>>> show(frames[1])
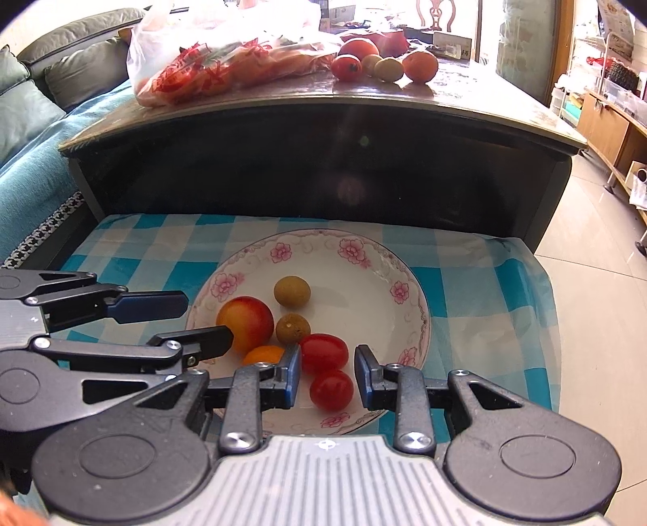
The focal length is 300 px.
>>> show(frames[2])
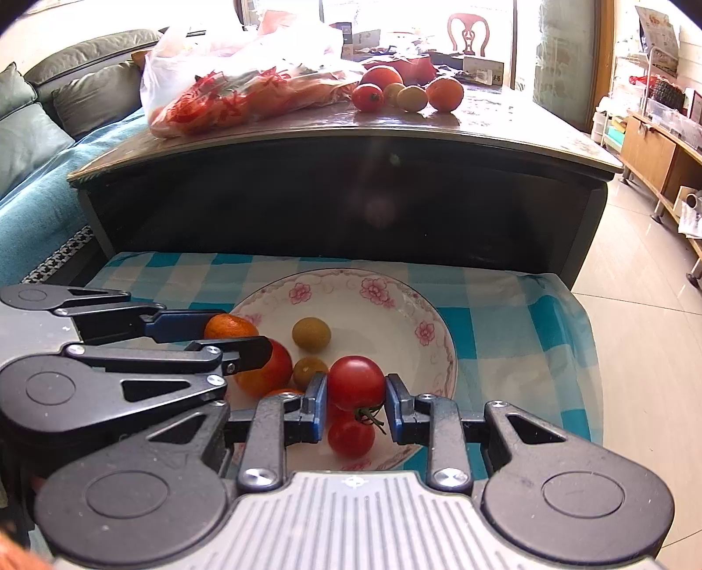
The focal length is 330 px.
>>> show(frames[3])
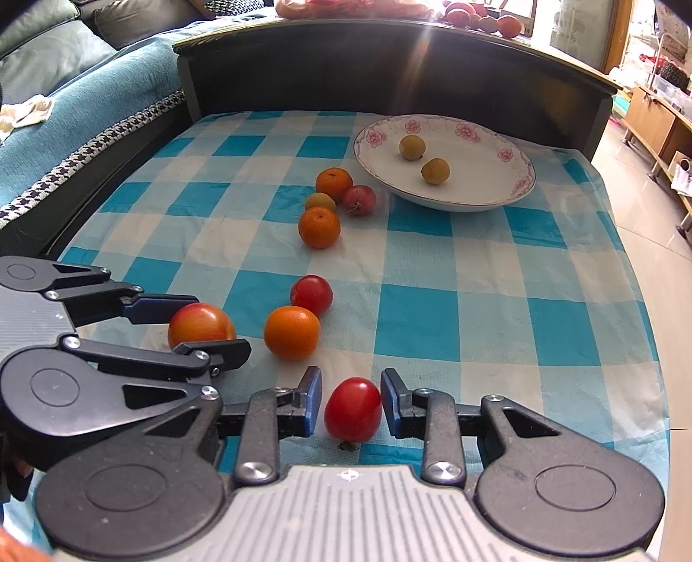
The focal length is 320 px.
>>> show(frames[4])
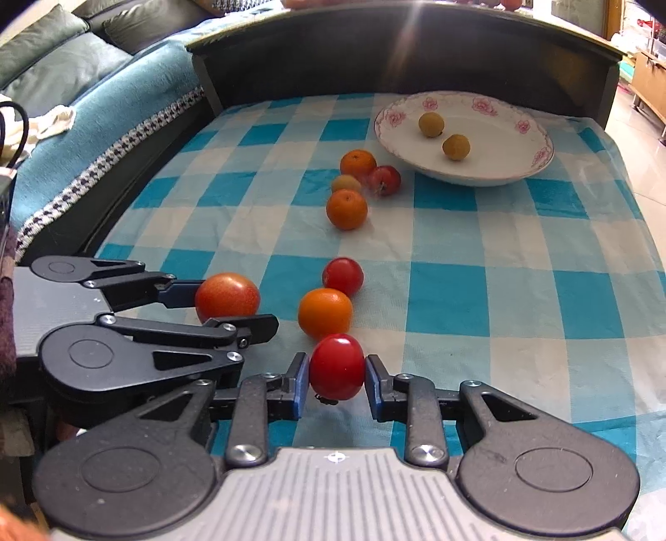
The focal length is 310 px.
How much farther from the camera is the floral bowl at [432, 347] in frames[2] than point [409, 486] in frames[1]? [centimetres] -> 17.7 cm.
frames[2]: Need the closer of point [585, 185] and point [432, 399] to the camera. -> Point [432, 399].
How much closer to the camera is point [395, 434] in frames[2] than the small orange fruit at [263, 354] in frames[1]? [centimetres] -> 9.0 cm.
